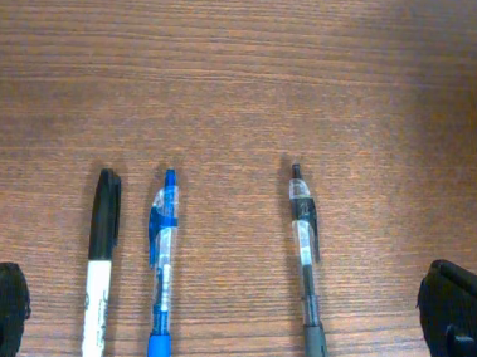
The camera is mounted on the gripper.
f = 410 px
### To push the black-capped white marker at (x=107, y=194) toward the gripper, which side of it should your hand go on, left or right, as seen from the camera?
Left.

### From the camera's view, which side of the dark slim pen at (x=302, y=206) faces away from the black-capped white marker at (x=107, y=194), right or left, so a sideways reach there won't hit the black-capped white marker at (x=107, y=194)?
Right.

### Would a robot be mistaken if it reported that the blue pen at (x=162, y=221) appears right of the dark slim pen at (x=302, y=206) in the camera image?
Yes.

